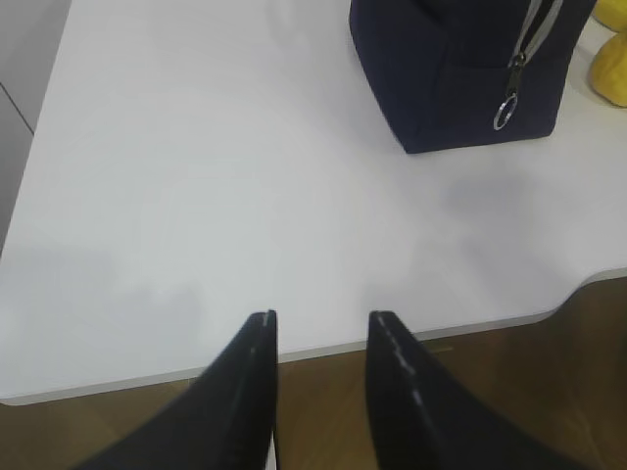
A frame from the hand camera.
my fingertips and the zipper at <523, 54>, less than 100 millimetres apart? no
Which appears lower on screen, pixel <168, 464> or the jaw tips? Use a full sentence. Pixel <168, 464> is lower in the picture.
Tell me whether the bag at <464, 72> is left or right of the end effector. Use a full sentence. The side of the gripper that the bag at <464, 72> is on is the right.
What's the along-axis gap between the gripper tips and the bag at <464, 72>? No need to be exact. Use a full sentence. The gripper's remaining advance to be level with the bag at <464, 72> is 29 centimetres.
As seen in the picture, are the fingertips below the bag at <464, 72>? Yes.
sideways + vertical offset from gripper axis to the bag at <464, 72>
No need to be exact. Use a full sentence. Aligning the claw with the bag at <464, 72> in the end effector's frame takes 11 centimetres to the right and 4 centimetres up.
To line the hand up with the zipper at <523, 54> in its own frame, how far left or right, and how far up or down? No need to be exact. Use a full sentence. To center the zipper at <523, 54> on the tool axis, the gripper moves 15 centimetres to the right and 6 centimetres up.
